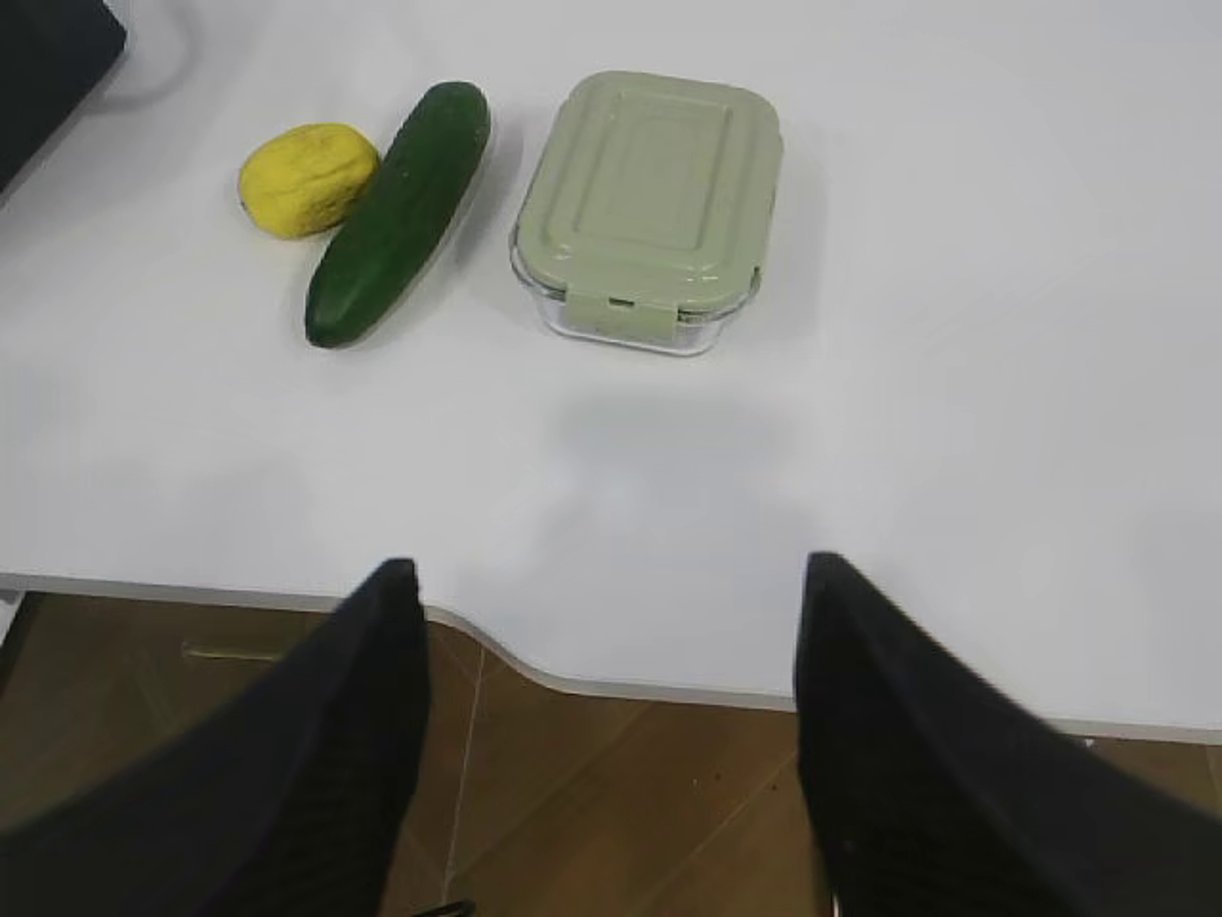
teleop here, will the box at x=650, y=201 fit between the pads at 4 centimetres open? No
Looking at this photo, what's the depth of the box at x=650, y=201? Approx. 39.5 centimetres
